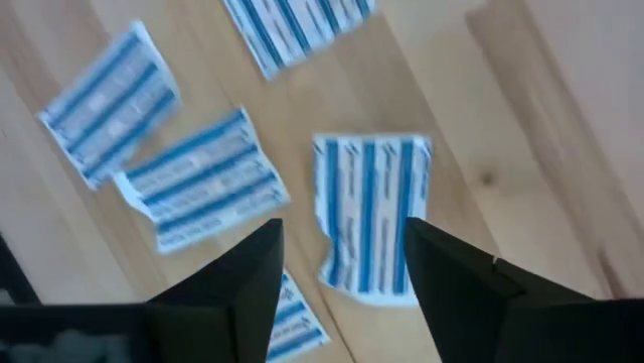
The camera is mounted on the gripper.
Operator: what depth is the flat rectangular packets at column 372, row 218 at
[A] 104 cm
[B] 17 cm
[C] 31 cm
[D] 57 cm
Robot: B
Operator: Work out how far the spot at column 116, row 294 is from the camera's viewpoint.
[A] 11 cm
[B] 21 cm
Robot: B
Operator: How far back from the lens is the spot at column 320, row 71?
[A] 16 cm
[B] 30 cm
Robot: A
Operator: Of the spot at column 546, row 79 and the spot at column 216, row 288, which has the smaller depth?
[A] the spot at column 546, row 79
[B] the spot at column 216, row 288
Robot: B
